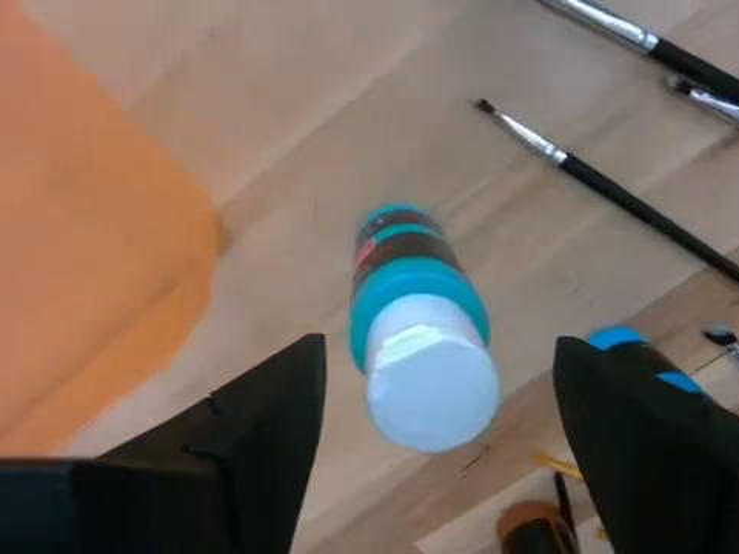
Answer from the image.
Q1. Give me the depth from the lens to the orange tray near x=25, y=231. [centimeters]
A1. 18.6 centimeters, roughly.

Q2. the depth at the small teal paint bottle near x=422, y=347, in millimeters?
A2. That's 94 millimeters.

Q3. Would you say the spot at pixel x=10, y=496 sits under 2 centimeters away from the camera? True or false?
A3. False

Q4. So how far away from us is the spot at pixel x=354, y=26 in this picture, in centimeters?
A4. Around 16.2 centimeters.

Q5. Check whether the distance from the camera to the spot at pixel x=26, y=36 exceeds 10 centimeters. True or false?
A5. True

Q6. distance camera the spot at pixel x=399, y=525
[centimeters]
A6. 23.8 centimeters.

